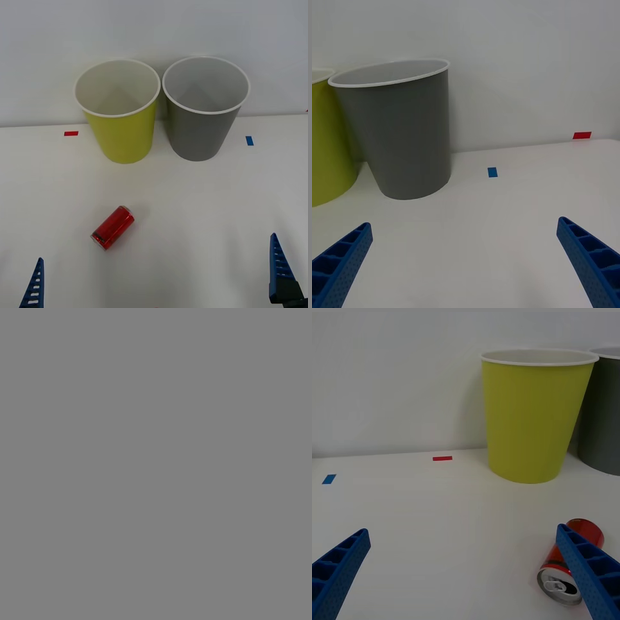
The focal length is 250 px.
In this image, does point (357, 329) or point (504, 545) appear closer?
point (504, 545)

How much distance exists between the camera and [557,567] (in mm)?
281

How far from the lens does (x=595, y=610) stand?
0.101 meters

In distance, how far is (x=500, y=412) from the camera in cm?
44.5

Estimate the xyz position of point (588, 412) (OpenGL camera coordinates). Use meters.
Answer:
(0.255, 0.111, -0.521)

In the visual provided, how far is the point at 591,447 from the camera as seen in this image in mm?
538

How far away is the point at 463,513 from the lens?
0.431 meters

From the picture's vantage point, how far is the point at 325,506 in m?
0.451

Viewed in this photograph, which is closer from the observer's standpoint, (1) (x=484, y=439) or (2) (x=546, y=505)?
(2) (x=546, y=505)

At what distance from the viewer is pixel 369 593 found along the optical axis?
0.998 ft

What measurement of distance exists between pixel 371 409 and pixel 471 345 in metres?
0.265

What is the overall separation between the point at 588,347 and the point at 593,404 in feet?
0.472

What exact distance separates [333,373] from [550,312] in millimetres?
469

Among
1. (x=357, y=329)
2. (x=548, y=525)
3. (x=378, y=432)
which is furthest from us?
(x=378, y=432)

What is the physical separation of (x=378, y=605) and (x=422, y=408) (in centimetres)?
41.1

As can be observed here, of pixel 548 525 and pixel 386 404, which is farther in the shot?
pixel 386 404

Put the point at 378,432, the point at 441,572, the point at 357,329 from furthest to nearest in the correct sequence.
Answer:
1. the point at 378,432
2. the point at 357,329
3. the point at 441,572

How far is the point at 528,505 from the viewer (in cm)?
44.7

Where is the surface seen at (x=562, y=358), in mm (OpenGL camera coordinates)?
(196, 218, -506)

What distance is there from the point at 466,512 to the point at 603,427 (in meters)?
0.319

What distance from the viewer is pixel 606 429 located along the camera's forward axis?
0.495 meters

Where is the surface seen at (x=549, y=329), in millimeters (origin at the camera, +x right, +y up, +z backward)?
(175, 286, -521)

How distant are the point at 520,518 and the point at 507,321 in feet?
1.284
